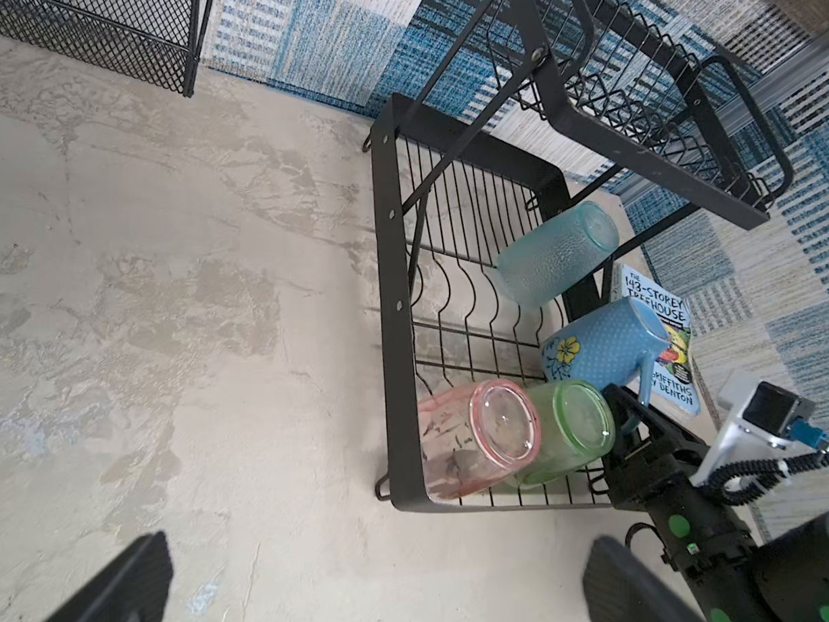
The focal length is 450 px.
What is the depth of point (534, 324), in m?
0.552
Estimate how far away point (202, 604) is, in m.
0.298
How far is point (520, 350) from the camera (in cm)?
52.1
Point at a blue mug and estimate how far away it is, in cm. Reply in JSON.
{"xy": [607, 346], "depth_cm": 44.3}
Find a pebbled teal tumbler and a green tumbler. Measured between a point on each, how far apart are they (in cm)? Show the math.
Pebbled teal tumbler: at (553, 256), depth ≈ 48.8 cm
Green tumbler: at (575, 414), depth ≈ 37.3 cm
Gap across the image ≈ 13.5 cm
Depth gap = 48.8 - 37.3 = 11.5 cm
Total distance = √(gap across the image² + depth gap²) = √(13.5² + 11.5²) = 17.7 cm
